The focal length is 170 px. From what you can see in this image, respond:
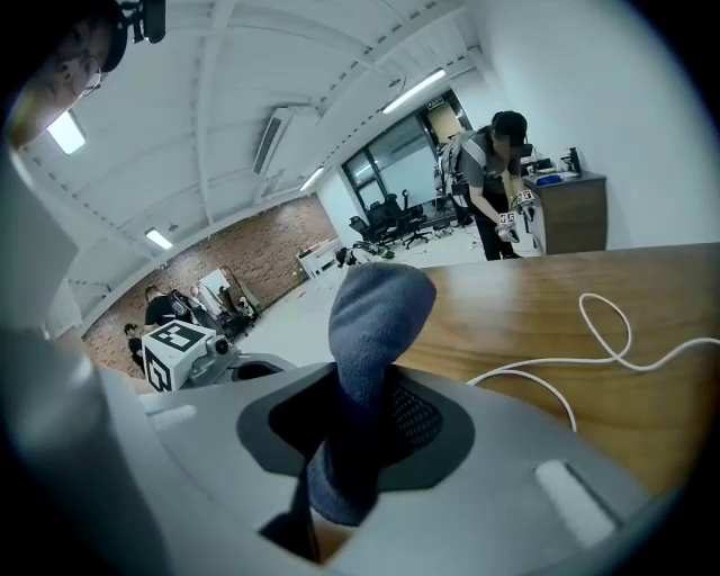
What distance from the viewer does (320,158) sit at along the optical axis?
3664 millimetres

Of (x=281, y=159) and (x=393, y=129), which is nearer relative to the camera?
(x=281, y=159)

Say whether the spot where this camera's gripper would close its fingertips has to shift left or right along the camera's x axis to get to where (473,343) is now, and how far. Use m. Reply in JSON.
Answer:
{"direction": "right", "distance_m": 0.172}

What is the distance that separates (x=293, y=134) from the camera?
2095mm

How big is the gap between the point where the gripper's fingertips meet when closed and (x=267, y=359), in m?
0.140

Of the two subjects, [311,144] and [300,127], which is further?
[311,144]

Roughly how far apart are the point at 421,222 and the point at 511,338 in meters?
3.261

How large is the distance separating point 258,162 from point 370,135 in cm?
277.9

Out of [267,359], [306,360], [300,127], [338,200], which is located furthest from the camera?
[338,200]

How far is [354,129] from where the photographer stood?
10.169 feet

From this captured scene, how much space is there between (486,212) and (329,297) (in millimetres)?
2525

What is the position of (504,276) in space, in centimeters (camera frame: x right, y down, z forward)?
(29.8, -1.3, 29.3)

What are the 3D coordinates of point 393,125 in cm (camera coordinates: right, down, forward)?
(74.6, -365.7, 309.5)

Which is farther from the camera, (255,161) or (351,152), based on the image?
(351,152)

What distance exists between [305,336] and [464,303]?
2142 mm

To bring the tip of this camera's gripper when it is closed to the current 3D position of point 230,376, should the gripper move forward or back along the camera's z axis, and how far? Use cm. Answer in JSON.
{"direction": "forward", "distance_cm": 3.6}

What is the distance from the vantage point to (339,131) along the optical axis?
2.895 metres

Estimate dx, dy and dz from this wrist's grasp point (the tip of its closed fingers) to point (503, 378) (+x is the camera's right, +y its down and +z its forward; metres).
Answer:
(0.176, 0.061, 0.046)

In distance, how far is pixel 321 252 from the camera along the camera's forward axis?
3.272m

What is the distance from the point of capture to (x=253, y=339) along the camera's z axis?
2.821 m

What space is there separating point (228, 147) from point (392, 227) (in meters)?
3.673

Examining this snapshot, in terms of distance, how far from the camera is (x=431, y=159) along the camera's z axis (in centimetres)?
311.3

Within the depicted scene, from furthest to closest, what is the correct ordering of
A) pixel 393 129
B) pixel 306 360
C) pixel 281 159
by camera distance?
pixel 393 129, pixel 281 159, pixel 306 360

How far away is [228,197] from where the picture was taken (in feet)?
9.957

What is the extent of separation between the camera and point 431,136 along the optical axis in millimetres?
2788

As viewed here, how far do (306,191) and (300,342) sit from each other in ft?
16.305

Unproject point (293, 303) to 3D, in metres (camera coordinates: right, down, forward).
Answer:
(-1.506, 0.455, 3.612)
